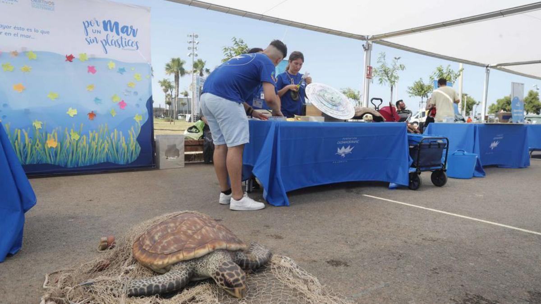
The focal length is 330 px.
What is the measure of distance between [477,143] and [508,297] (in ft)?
18.5

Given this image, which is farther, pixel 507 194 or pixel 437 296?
pixel 507 194

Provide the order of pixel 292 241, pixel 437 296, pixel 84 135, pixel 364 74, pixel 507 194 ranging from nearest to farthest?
pixel 437 296
pixel 292 241
pixel 507 194
pixel 84 135
pixel 364 74

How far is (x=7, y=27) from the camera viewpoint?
4.89 metres

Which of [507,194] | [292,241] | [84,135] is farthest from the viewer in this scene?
[84,135]

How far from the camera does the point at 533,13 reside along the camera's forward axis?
8.59 meters

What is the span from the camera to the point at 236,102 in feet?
11.2

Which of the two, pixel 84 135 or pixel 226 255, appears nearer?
pixel 226 255

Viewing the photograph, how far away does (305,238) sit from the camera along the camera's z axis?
2.69m

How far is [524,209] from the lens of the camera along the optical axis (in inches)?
151

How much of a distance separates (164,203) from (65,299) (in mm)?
2095

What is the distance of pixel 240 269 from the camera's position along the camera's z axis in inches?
70.2

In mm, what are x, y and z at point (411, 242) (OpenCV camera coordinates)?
(1157, 738, 2674)

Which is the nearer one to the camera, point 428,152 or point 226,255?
point 226,255

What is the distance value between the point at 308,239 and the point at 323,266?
0.48 meters

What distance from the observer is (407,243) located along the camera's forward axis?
264cm

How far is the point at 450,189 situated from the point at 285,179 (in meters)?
2.77

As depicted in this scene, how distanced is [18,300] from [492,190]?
5718 millimetres

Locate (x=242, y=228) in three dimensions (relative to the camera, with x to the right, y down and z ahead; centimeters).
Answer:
(-25, 68, 288)

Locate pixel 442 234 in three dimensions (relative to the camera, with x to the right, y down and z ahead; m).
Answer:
(1.51, 0.73, 2.87)

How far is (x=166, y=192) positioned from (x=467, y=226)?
345cm

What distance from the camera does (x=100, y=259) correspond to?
208cm

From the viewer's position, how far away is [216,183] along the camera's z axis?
4992 millimetres
